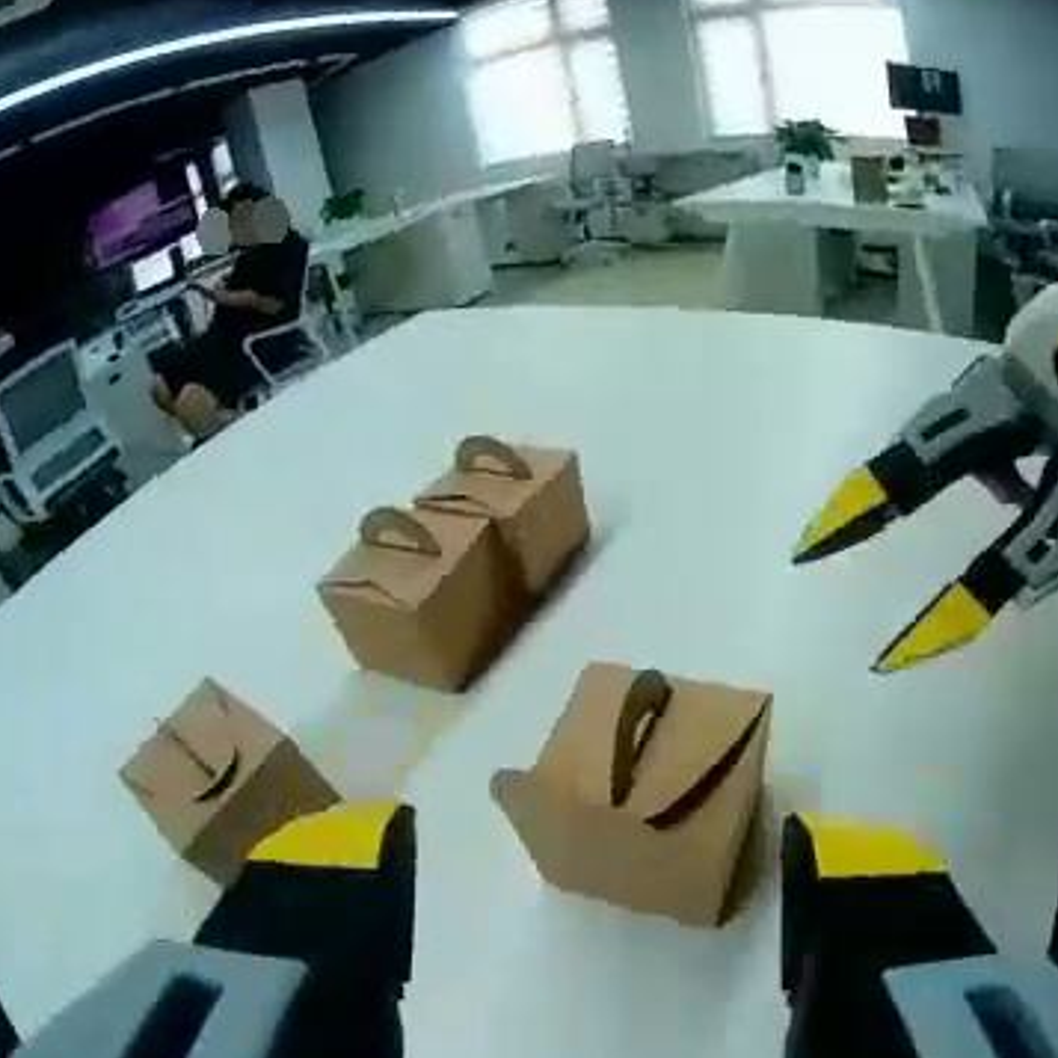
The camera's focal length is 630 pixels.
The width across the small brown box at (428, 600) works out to 13 cm.
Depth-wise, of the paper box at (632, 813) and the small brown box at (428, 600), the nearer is the paper box.
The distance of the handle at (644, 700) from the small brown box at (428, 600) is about 17 cm.
